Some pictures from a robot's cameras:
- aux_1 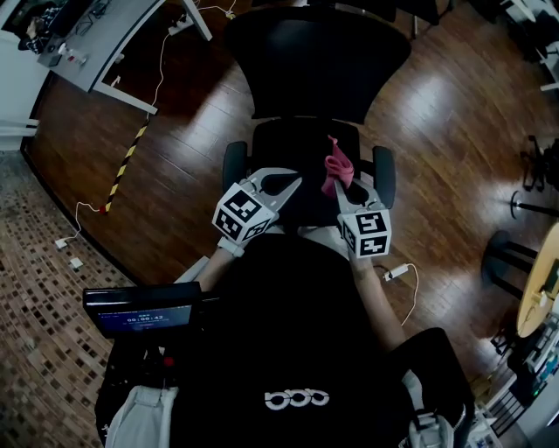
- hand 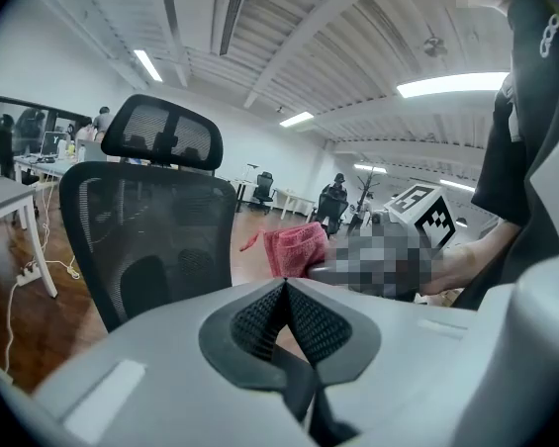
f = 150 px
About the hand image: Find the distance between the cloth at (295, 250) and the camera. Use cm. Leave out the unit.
19
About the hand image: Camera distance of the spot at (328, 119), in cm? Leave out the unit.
273
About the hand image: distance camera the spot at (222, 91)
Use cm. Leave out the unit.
276
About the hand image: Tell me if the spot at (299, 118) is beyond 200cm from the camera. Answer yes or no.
Yes.
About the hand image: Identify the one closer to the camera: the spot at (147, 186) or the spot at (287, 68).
spot at (147, 186)
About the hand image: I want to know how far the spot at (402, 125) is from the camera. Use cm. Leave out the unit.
207
